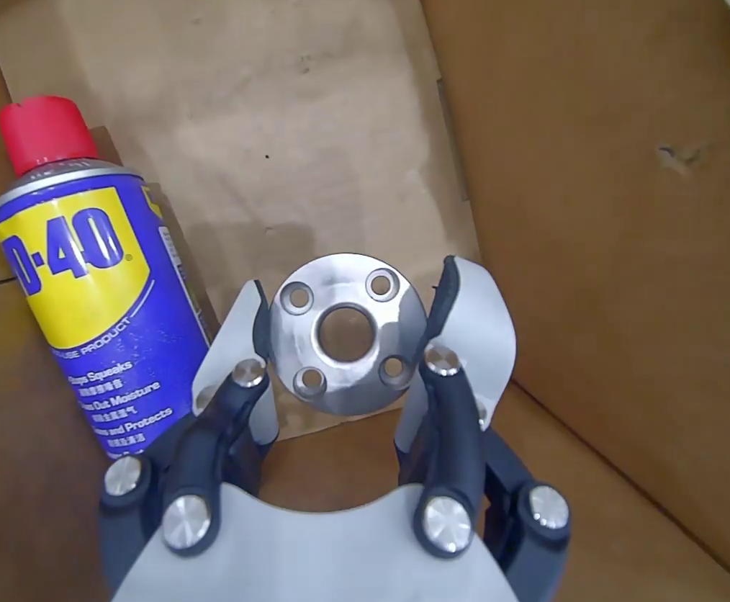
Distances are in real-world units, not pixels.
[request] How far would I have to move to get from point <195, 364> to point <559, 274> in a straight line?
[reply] A straight line from point <195, 364> to point <559, 274> would be 158 millimetres long.
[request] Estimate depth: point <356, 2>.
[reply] The z-distance from the camera to point <356, 2> is 159 millimetres.
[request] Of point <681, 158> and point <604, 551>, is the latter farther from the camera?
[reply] yes
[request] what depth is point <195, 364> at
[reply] Point <195, 364> is at a depth of 145 millimetres.
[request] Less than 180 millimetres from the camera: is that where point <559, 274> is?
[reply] yes
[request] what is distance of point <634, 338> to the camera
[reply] The distance from the camera to point <634, 338> is 116 millimetres.
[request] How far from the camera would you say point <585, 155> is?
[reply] Point <585, 155> is at a depth of 108 millimetres.
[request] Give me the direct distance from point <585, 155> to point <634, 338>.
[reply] Taking depth into account, point <585, 155> and point <634, 338> are 61 millimetres apart.
